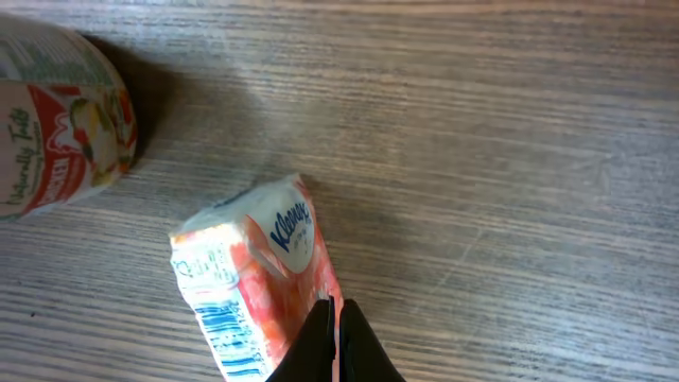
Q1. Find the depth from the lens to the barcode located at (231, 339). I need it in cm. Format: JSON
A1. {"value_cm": 8.7}

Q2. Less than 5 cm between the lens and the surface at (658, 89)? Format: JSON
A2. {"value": false}

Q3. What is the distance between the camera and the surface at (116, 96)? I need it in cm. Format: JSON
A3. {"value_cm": 12.3}

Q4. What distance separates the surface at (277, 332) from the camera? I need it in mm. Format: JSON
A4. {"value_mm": 86}

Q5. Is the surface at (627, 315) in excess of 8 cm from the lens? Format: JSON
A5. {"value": true}

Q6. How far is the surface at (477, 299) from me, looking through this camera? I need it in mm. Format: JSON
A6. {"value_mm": 134}

